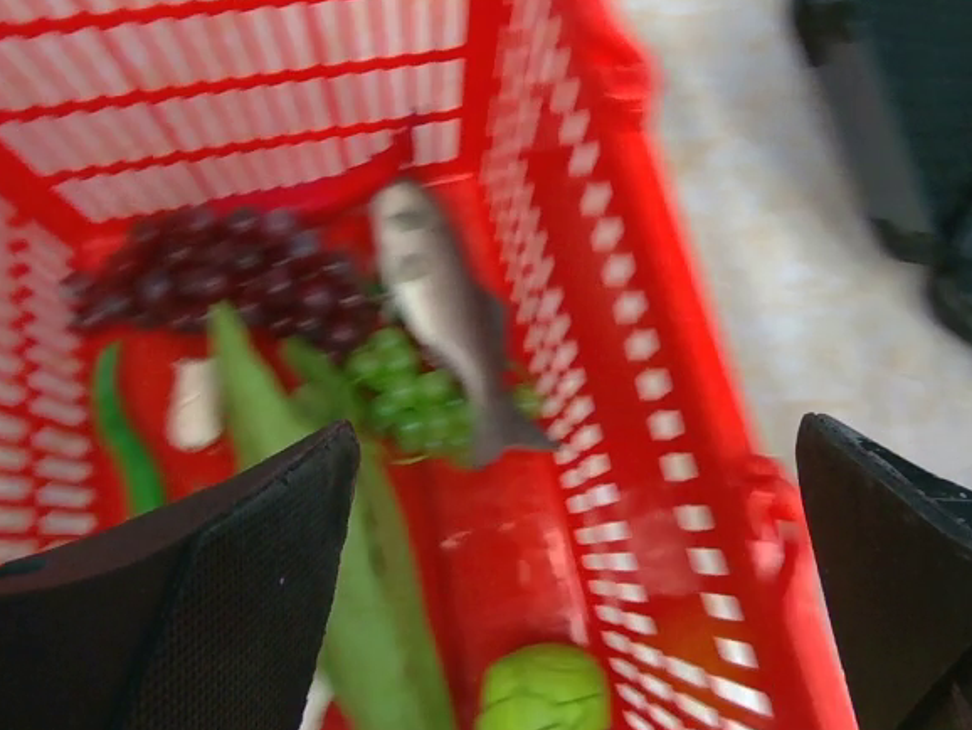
Q1. As seen from the wrist camera, should the red basket at pixel (116,76) be pushed left or right so that it lines up with the gripper?
A1. right

Q2. Which way, left or right, should the grey fish be dragged across the image to reach the red basket at pixel (116,76)?
A2. left

Q3. If the robot picked up the black case at pixel (934,14), would it need to carry it left or right to reach the red basket at pixel (116,76)?
A3. left

